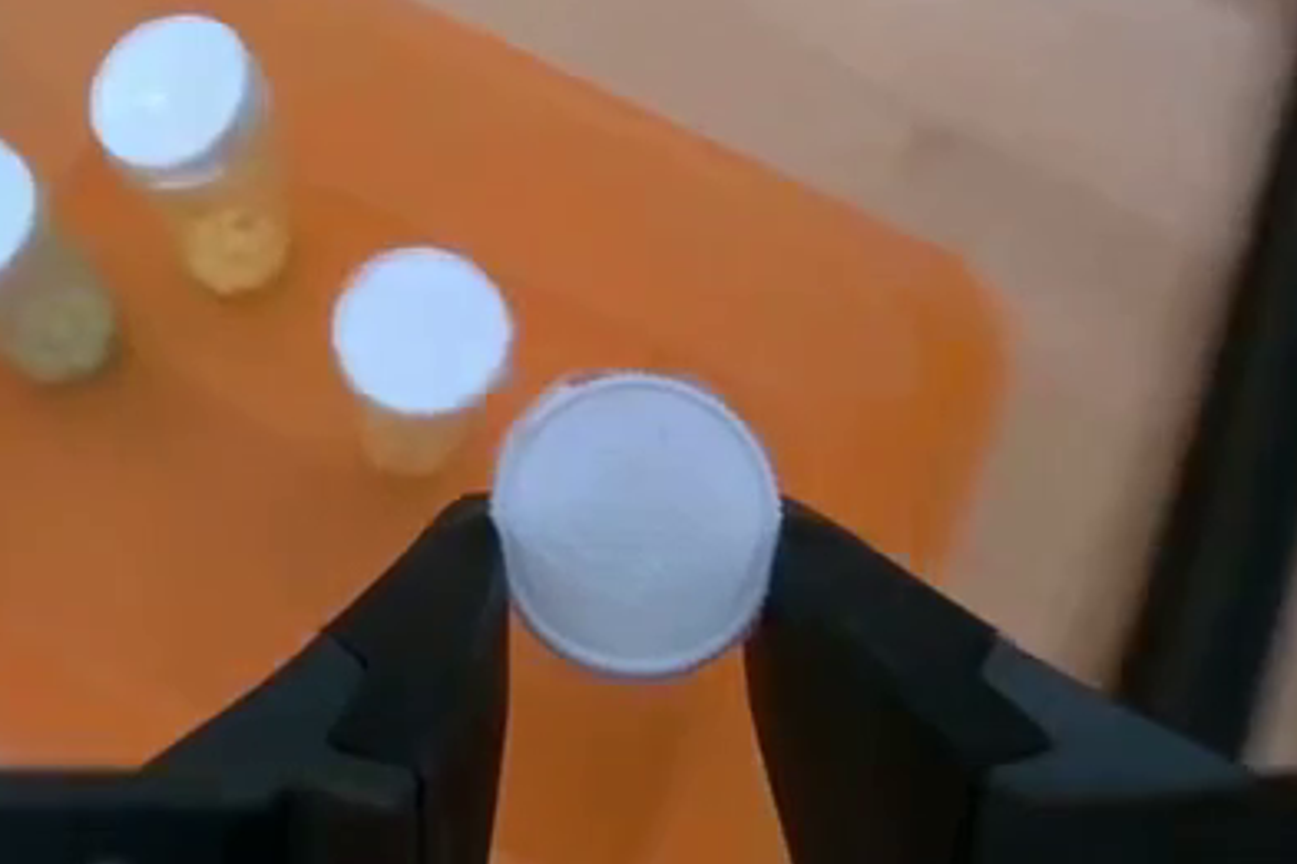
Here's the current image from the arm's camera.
Which edge of the photo, right or left, is the bottle at (177,87) farther from?
=> right
If you numbered the bottle at (177,87) and the white cap at (640,501) from left to right, which would get number 1: the white cap at (640,501) or the bottle at (177,87)?
=> the bottle
Discarding the one that sits lower in the picture, which of the bottle at (177,87) or the white cap at (640,501) is kept?
=> the bottle
Which thirds line could the orange bin at (44,557) reach without crossing the centre of the frame: left or right?
=> left
